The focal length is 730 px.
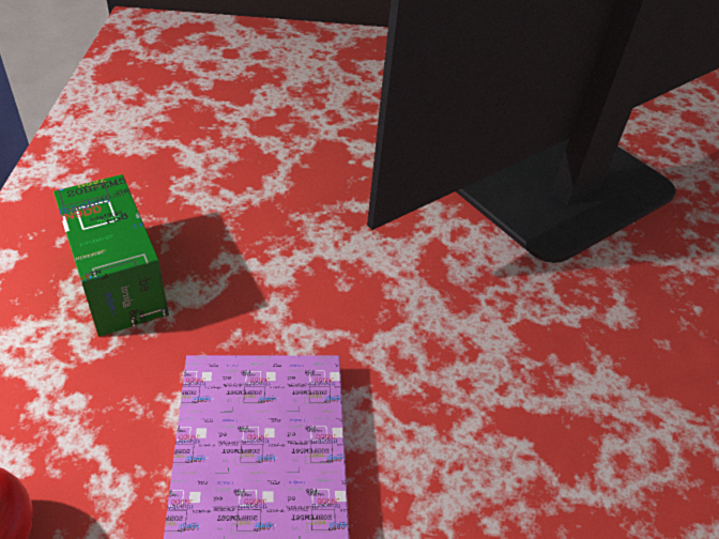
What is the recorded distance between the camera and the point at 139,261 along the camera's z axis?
630 mm

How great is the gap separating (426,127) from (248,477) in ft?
1.051

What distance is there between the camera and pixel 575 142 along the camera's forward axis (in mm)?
780

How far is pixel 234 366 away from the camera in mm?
630

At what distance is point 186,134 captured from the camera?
0.887m

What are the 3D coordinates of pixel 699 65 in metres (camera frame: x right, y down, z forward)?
(0.390, -0.235, 0.867)

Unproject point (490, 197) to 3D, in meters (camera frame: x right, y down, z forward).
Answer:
(0.146, -0.081, 0.826)

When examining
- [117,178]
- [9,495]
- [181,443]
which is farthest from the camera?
[117,178]

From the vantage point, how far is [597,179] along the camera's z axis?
830 millimetres

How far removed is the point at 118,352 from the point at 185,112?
1.245ft

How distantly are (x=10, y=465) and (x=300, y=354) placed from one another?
260 millimetres

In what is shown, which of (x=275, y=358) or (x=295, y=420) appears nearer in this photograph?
(x=295, y=420)

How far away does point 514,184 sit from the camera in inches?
33.26

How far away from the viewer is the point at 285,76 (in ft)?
3.243

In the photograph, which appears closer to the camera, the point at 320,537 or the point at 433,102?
the point at 320,537

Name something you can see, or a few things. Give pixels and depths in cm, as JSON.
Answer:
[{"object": "box", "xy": [112, 255], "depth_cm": 63.3}, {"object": "monitor", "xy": [534, 97], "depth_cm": 69.5}]

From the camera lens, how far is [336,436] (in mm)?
590

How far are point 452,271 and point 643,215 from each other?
0.239 m
